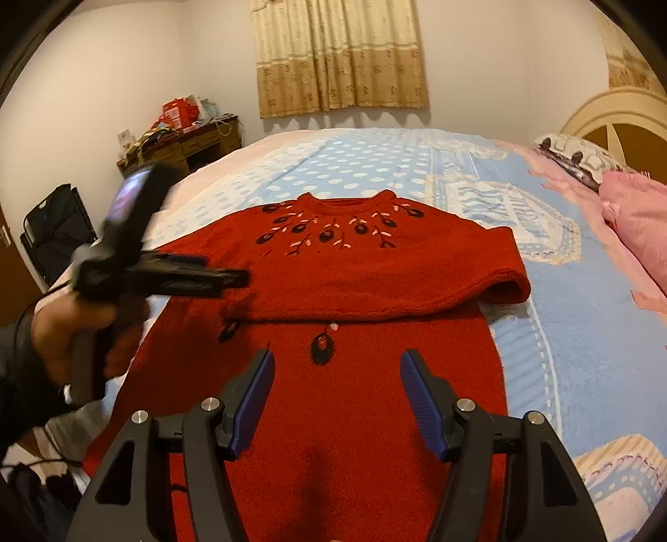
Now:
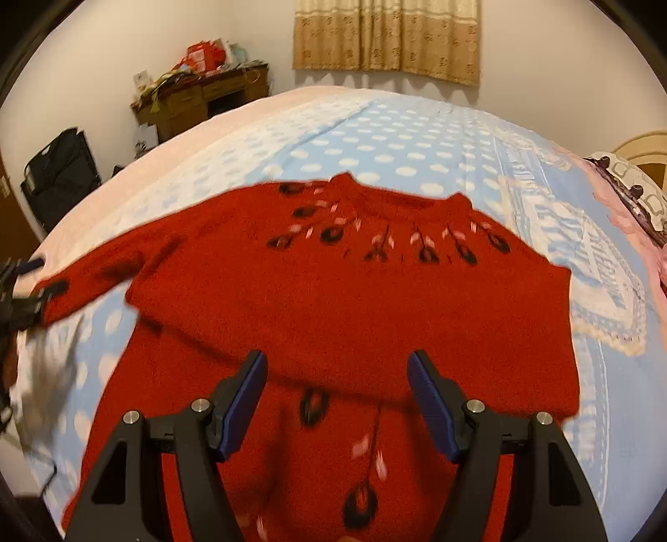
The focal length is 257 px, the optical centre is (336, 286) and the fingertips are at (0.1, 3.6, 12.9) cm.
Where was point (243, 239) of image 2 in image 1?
[240, 242]
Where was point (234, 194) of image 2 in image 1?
[231, 218]
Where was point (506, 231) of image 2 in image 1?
[423, 205]
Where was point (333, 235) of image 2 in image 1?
[300, 228]
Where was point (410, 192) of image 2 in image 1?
[352, 197]
